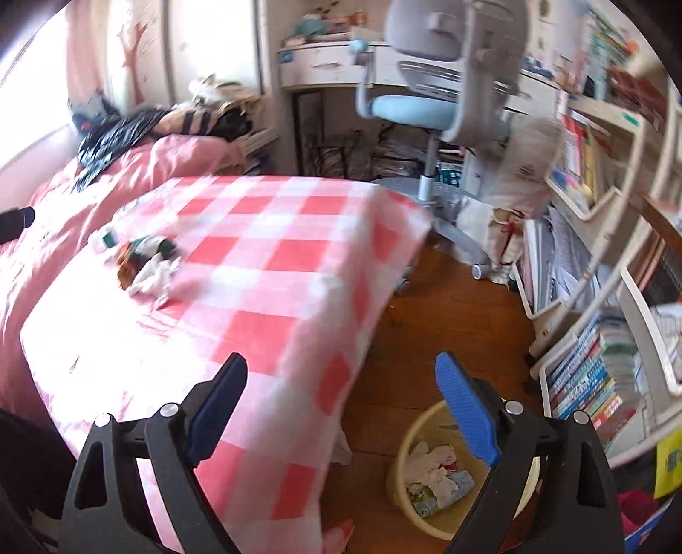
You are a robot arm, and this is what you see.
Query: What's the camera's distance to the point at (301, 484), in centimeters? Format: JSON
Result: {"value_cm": 14.6}
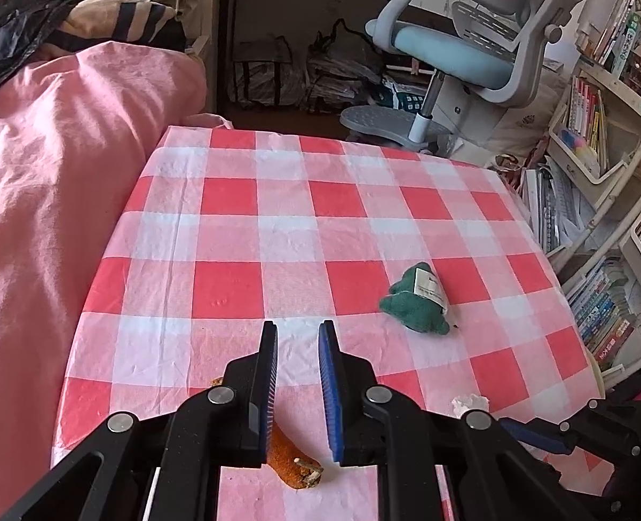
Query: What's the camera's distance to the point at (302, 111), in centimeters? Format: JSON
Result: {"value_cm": 136.2}
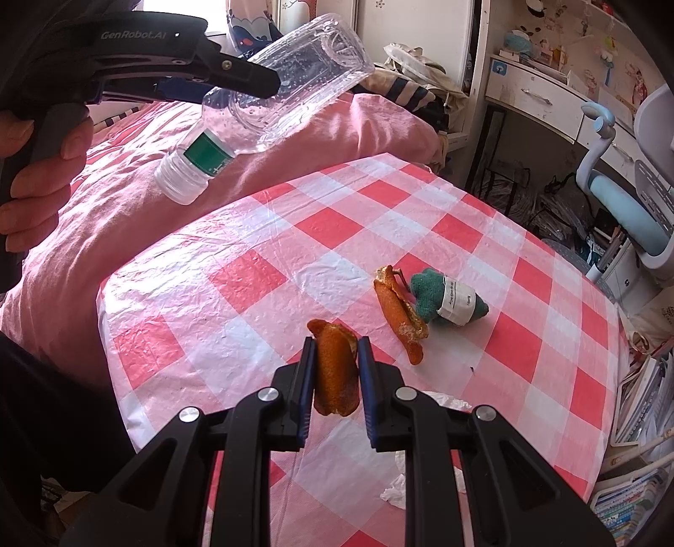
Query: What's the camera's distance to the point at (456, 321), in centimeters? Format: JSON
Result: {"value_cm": 18.5}
